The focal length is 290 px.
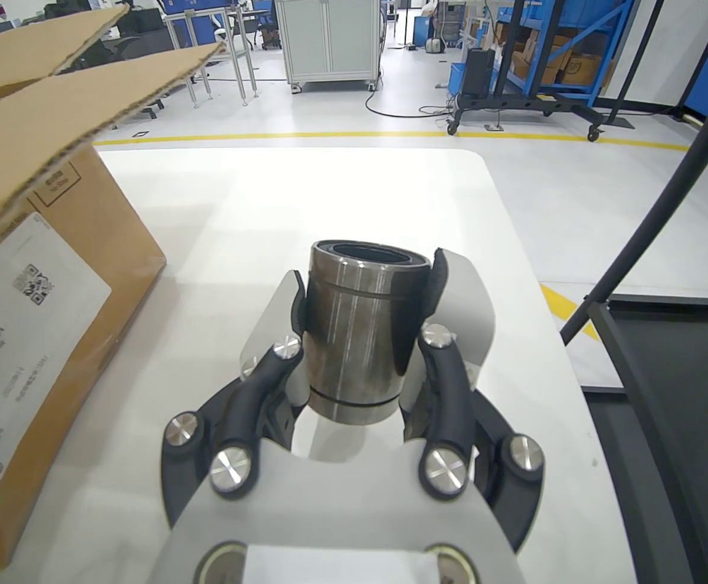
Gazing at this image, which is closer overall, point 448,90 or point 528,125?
point 528,125

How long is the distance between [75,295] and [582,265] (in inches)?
58.60

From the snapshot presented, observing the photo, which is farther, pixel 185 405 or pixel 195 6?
pixel 195 6

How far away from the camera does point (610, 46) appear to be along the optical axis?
6.810 ft

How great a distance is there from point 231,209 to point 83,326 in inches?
7.36

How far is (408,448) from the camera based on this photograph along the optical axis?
0.07 m

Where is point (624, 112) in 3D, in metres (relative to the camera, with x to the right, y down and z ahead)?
(2.488, -1.633, 2.367)

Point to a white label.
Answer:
(20,334)

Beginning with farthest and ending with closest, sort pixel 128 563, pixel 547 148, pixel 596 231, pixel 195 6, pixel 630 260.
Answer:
pixel 195 6 → pixel 547 148 → pixel 596 231 → pixel 630 260 → pixel 128 563

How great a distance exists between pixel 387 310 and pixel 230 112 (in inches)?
131.92

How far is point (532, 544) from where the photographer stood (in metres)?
0.14

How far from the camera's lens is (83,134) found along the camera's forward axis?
6.6cm

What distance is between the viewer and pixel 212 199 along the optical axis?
337mm

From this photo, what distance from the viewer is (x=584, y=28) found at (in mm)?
2004

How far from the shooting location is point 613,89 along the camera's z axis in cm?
233.3

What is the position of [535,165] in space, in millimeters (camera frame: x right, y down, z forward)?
(1118, -775, 1703)

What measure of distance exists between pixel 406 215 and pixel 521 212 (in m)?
1.37

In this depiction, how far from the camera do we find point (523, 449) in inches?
2.64
